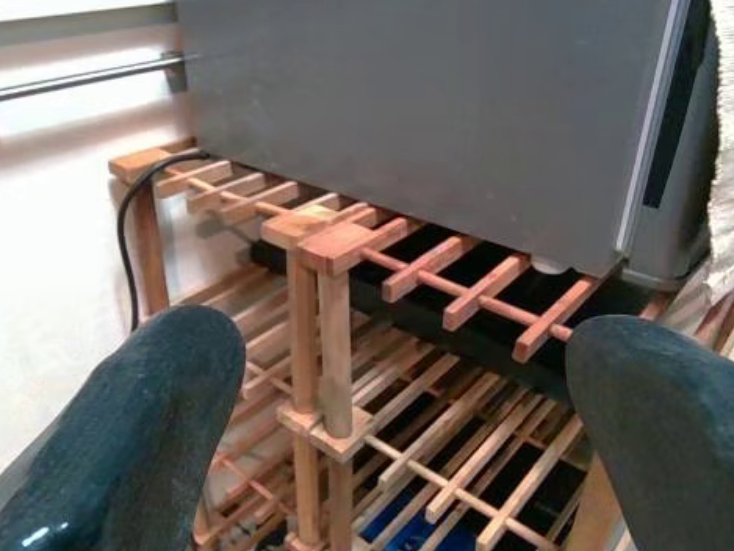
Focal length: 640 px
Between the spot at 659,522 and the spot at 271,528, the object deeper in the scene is the spot at 271,528.
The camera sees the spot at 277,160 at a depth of 558 mm.
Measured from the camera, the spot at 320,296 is 473 mm away.
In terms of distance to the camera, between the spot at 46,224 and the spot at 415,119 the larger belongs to the spot at 46,224.
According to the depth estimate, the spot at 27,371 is 602 mm from the camera.
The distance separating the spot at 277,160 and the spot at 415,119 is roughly 160 mm.
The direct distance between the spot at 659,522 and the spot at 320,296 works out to 400 mm.
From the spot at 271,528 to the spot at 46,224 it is 476 mm.
